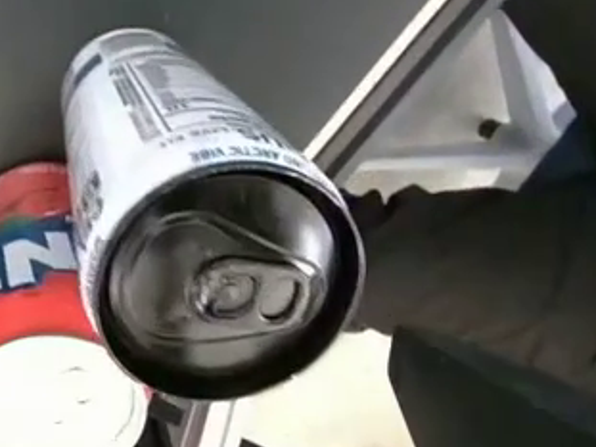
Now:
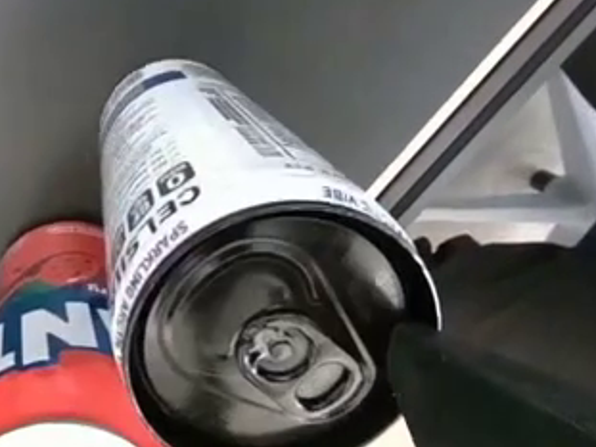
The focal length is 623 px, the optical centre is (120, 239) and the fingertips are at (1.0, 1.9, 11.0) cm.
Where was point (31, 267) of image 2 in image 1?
[9, 204]
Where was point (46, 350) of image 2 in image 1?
[31, 273]
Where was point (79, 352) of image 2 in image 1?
[61, 274]
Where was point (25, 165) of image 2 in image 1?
out of view
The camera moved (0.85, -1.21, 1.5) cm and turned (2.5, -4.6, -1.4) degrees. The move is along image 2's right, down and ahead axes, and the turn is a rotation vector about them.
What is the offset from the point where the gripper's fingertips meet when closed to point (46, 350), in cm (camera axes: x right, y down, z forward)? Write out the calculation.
Same point in image 1: (31, 273)
Lens distortion: small
Without the rotation = (31, 273) rotated by (-2.5, 4.6, 1.4) degrees = (80, 298)
Shift in y = 298 - 350 = -52 px
Pixels from centre = 298 - 239 = 59 px
Depth = (focal length * move down - pixels from centre * move ahead) / shift = (623 * (-1.21) - 59 * 1.5) / (-52) = (-753.83 - 88.5) / (-52) = -842.33 / (-52) = 16.2 cm
Right of the camera = (x - centre x) * depth / focal length = (46 - 120) * 16.2 / 623 = -1.9 cm
Down from the camera = (y - centre y) * depth / focal length = (350 - 239) * 16.2 / 623 = 2.9 cm
Offset = (right, down, depth) - fingertips = (-1.9, 2.9, 16.2) - (1.0, 1.9, 11.0) = (-2.9, 1.0, 5.2) cm
Between the fingers? no
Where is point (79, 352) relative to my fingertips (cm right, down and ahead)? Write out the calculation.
Same point in image 1: (61, 274)
Lens distortion: small
Without the rotation = (61, 274) rotated by (-2.5, 4.6, 1.4) degrees = (110, 300)
Shift in y = 300 - 352 = -52 px
Pixels from centre = 300 - 239 = 61 px
Depth = (focal length * move down - pixels from centre * move ahead) / shift = (623 * (-1.21) - 61 * 1.5) / (-52) = (-753.83 - 91.5) / (-52) = -845.33 / (-52) = 16.3 cm
Right of the camera = (x - centre x) * depth / focal length = (79 - 120) * 16.3 / 623 = -1.1 cm
Down from the camera = (y - centre y) * depth / focal length = (352 - 239) * 16.3 / 623 = 3.0 cm
Offset = (right, down, depth) - fingertips = (-1.1, 3.0, 16.3) - (1.0, 1.9, 11.0) = (-2.1, 1.1, 5.3) cm
Between the fingers? no
